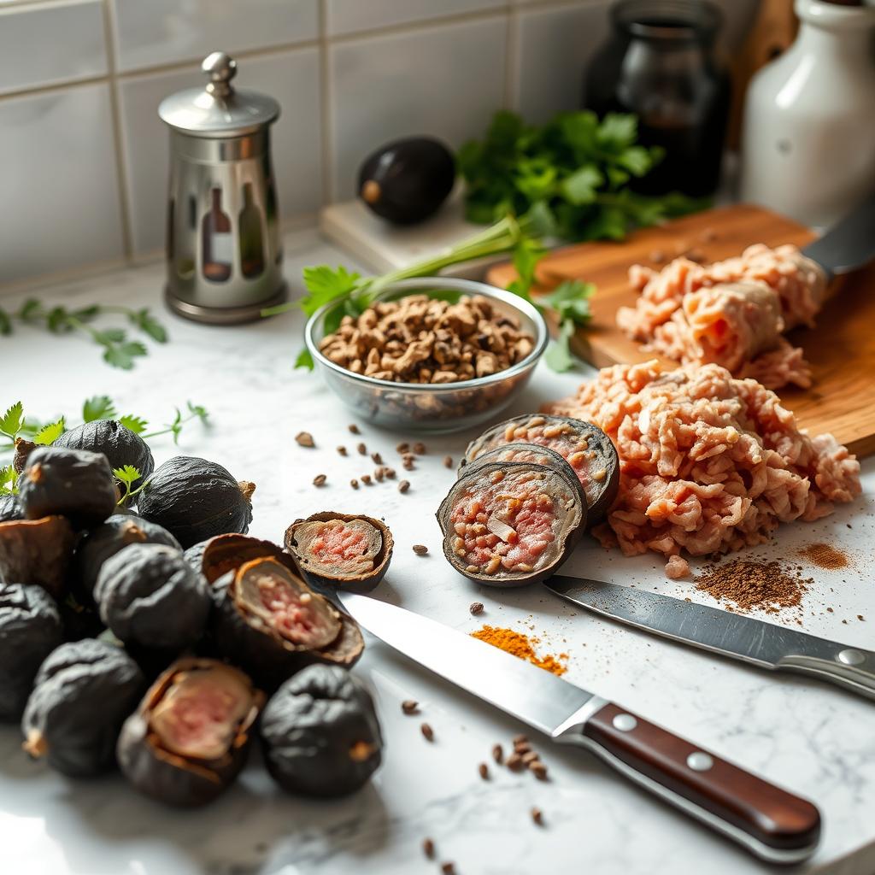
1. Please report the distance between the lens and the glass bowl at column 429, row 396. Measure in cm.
81.5 cm.
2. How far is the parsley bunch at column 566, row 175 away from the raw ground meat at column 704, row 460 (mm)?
278 mm.
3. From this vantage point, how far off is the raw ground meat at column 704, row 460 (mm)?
773 mm.
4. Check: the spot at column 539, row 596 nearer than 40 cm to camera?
No.
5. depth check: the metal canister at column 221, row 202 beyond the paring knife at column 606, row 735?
Yes.
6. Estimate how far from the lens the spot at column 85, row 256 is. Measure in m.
0.960 m.
